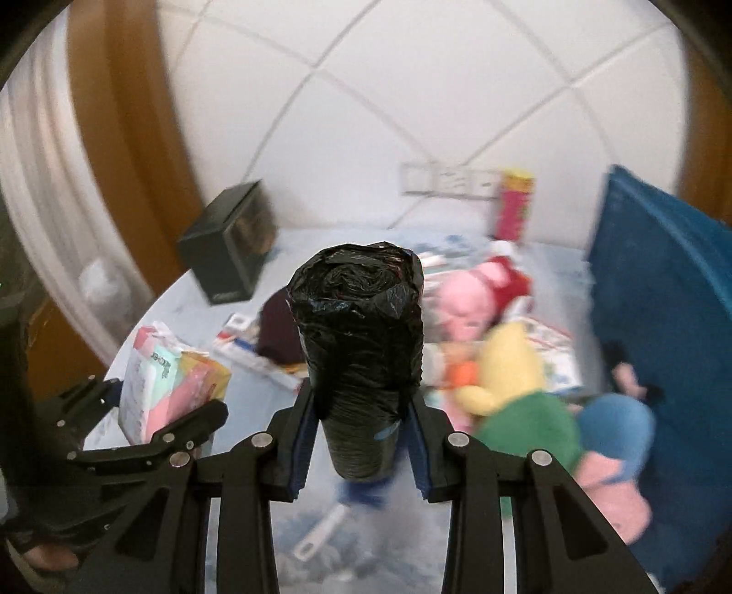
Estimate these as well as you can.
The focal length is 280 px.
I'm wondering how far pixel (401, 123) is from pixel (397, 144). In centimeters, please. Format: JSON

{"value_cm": 5.5}

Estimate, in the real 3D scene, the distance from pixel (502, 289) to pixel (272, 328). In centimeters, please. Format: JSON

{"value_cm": 34.4}

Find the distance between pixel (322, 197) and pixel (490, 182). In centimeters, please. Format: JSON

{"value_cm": 43.6}

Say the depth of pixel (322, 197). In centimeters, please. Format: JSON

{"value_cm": 71.4}

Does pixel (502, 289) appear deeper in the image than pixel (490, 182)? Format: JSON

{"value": false}

